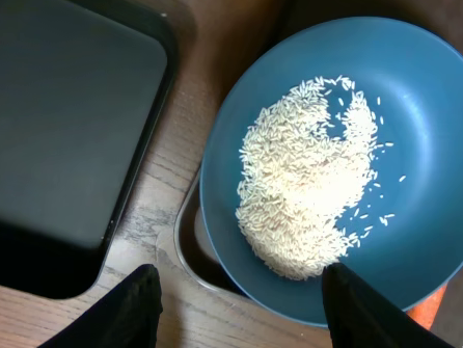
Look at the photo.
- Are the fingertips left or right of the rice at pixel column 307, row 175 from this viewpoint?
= left
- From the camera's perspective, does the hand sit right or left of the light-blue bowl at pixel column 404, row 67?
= left
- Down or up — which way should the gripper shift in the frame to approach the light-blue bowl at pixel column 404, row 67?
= up
